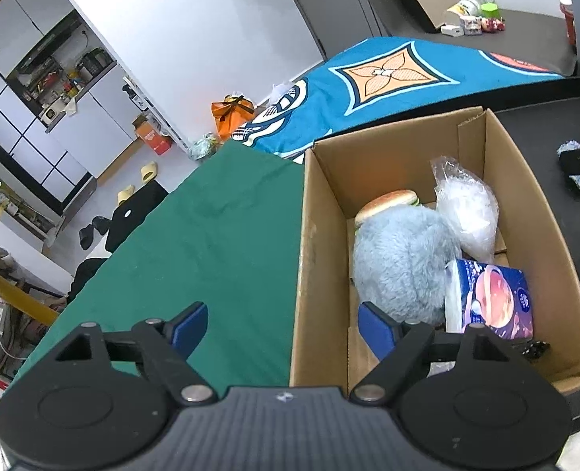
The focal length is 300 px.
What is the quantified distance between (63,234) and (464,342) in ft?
9.982

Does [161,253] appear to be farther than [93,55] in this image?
No

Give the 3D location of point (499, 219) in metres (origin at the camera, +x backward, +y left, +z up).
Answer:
(-0.201, -0.173, 0.014)

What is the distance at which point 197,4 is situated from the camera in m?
1.015

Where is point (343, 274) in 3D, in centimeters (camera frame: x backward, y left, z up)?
(-23.9, -4.4, -3.2)

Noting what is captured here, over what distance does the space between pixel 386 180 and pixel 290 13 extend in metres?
1.533

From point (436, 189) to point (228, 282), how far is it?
0.803 ft

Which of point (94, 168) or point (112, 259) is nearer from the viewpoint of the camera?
point (112, 259)

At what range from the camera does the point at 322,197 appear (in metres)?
0.231

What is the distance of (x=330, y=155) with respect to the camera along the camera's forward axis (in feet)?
0.776

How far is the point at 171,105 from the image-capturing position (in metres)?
1.247

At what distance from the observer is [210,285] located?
34.9 centimetres

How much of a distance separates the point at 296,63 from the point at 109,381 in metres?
1.708

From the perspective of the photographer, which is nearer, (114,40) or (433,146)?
(433,146)

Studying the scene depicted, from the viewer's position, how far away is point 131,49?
0.994m

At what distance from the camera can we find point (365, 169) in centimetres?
24.2

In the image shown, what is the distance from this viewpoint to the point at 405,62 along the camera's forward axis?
16.85 inches
